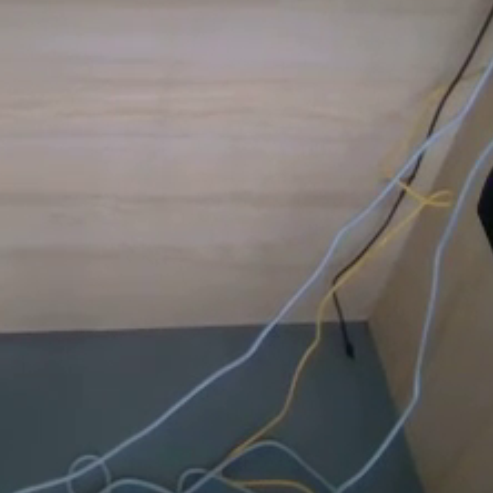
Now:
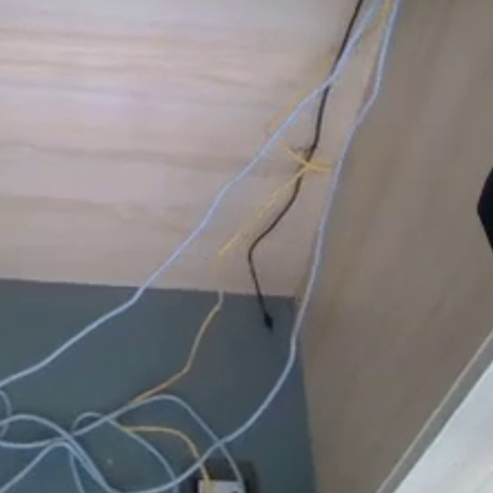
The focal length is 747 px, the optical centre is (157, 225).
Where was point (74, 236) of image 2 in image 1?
[149, 283]
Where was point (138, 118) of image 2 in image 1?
[234, 160]
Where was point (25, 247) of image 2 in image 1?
[96, 299]
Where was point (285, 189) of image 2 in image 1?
[380, 218]
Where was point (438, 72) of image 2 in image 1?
out of view
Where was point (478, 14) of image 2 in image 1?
out of view
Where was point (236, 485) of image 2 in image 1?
out of view
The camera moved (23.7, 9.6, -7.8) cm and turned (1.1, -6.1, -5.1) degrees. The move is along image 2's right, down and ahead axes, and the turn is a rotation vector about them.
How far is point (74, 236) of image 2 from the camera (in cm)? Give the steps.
Same point in image 1: (149, 283)
Lens distortion: small
Corrected for the turn = (149, 283) rotated by (-1.1, 6.1, 5.1) degrees = (223, 300)
Shift in x = 223 - 74 = 149 px
Pixels from centre = 223 - 157 = 66 px
Depth = (focal length × move right - pixels from centre × move ahead) / shift = (747 × 23.7 - 66 × (-7.8)) / 149 = (17703.9 - (-514.8)) / 149 = 18218.7 / 149 = 122.3 cm
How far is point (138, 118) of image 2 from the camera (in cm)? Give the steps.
Same point in image 1: (234, 160)
Lens distortion: small
Corrected for the turn = (234, 160) rotated by (-1.1, 6.1, 5.1) degrees = (320, 184)
Shift in x = 320 - 138 = 182 px
Pixels from centre = 320 - 157 = 163 px
Depth = (focal length × move right - pixels from centre × move ahead) / shift = (747 × 23.7 - 163 × (-7.8)) / 182 = (17703.9 - (-1271.4)) / 182 = 18975.3 / 182 = 104.3 cm
